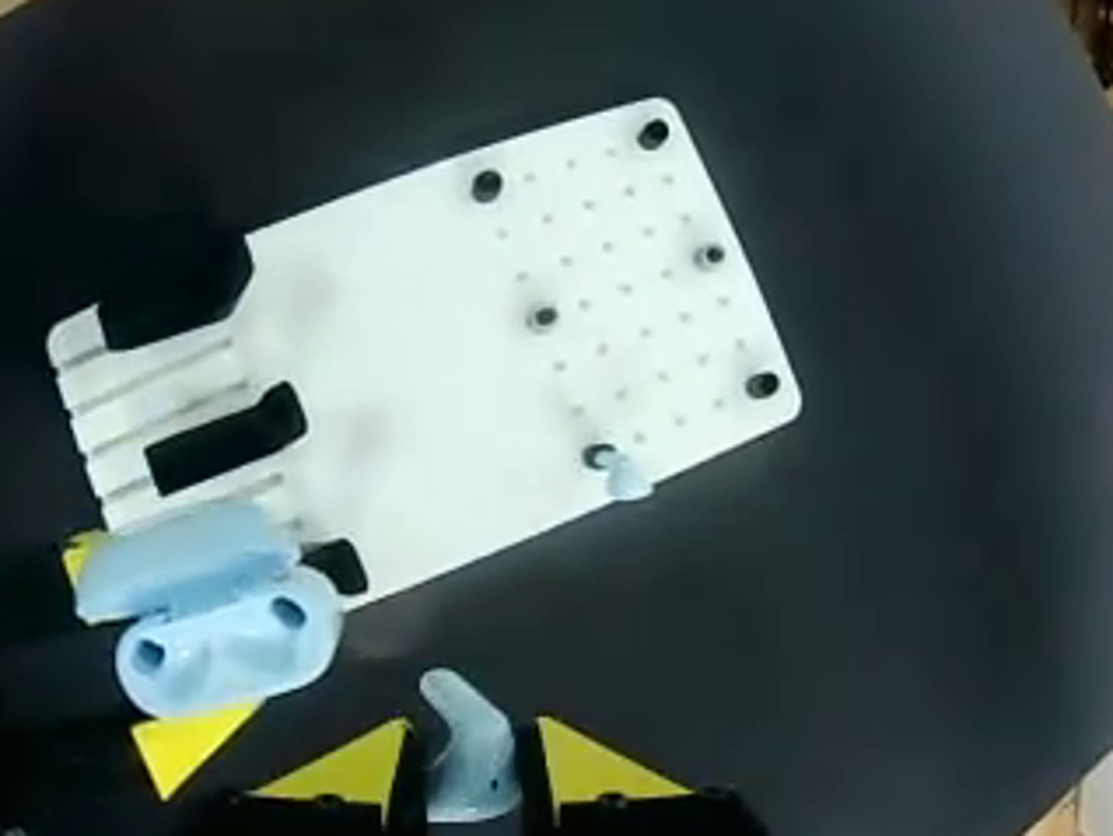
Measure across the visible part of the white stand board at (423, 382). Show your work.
True size ≈ 15.8 cm
Opposite edges: (349, 197), (492, 554)
Size in the image = sqrt((492 - 349)^2 + (554 - 197)^2) = 385 px
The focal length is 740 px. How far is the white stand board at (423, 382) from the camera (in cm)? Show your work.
Depth = focal length * true size / size in the image = 740 * 15.8 / 385 = 30.4 cm
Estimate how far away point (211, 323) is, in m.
0.268
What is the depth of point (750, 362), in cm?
30.9
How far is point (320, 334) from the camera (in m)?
0.286
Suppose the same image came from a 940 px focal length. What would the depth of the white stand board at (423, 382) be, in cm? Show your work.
Depth = focal length * true size / size in the image = 940 * 15.8 / 385 = 38.6 cm
